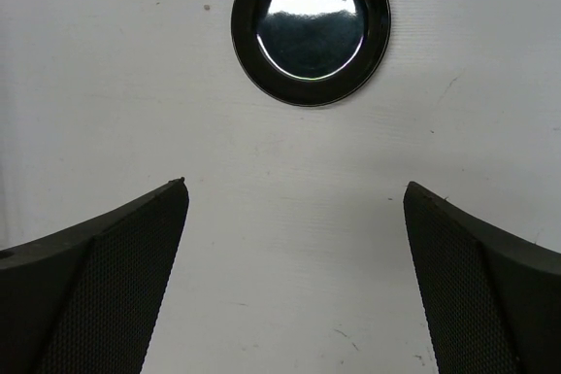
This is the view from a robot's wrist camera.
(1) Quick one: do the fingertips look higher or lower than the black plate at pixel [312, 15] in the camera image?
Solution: lower
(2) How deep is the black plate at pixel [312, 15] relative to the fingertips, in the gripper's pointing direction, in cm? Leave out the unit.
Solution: 24.1
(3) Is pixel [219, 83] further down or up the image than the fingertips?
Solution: up
